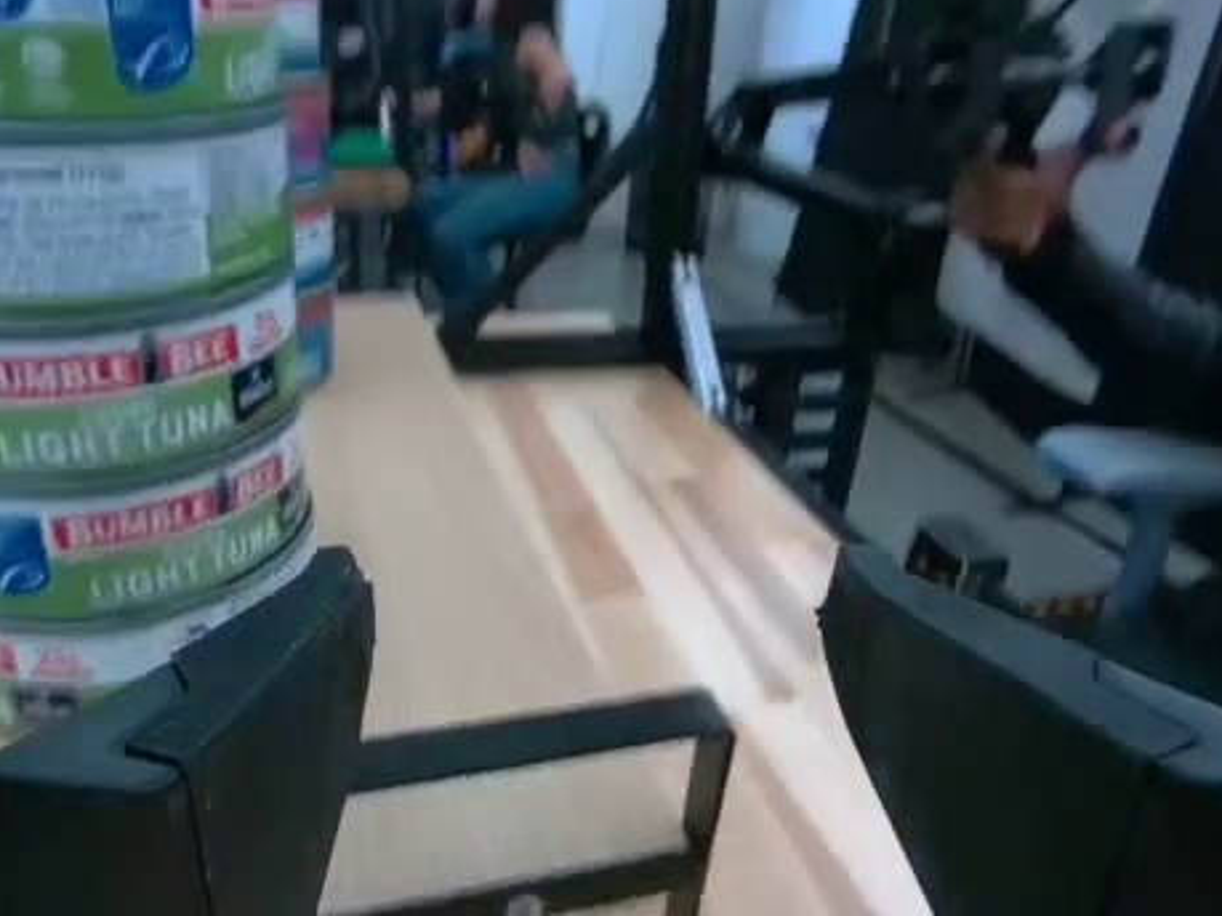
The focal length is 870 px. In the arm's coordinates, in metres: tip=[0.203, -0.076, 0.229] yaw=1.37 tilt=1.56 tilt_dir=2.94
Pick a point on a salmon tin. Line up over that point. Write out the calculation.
Salmon tin: at (38, 672)
Going straight down, the gripper lands: below the picture
Error right in the picture ≈ -0.107 m
Error up in the picture ≈ 0.056 m
Picture right, in the arm's axes = (cos(yaw), sin(yaw)) = (cos(1.37), sin(1.37)) = (0.199, 0.980)
Picture up, in the arm's axes = (-sin(yaw), cos(yaw)) = (-0.980, 0.199)
Move = error right × picture right + error up × picture up = -0.107 × (0.199, 0.980) + 0.056 × (-0.980, 0.199) = (-0.076, -0.094) m
Target = tip + move = (0.203, -0.076) + (-0.076, -0.094) = (0.127, -0.170) m
Distance to move = √((-0.076)² + (-0.094)²) = 0.121 m
Lined up to begin with (within 0.02 m)? 0.121 ≥ 0.02, so no
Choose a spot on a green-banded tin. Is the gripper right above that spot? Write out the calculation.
Green-banded tin: at (14, 38)
Going straight down, the gripper lands: below the picture
Error right in the picture ≈ -0.094 m
Error up in the picture ≈ 0.050 m
Picture right, in the arm's axes = (cos(yaw), sin(yaw)) = (cos(1.37), sin(1.37)) = (0.199, 0.980)
Picture up, in the arm's axes = (-sin(yaw), cos(yaw)) = (-0.980, 0.199)
Move = error right × picture right + error up × picture up = -0.094 × (0.199, 0.980) + 0.050 × (-0.980, 0.199) = (-0.068, -0.082) m
Target = tip + move = (0.203, -0.076) + (-0.068, -0.082) = (0.135, -0.158) m
Distance to move = √((-0.068)² + (-0.082)²) = 0.107 m
Lined up (within 0.02 m)? 0.107 ≥ 0.02, so no
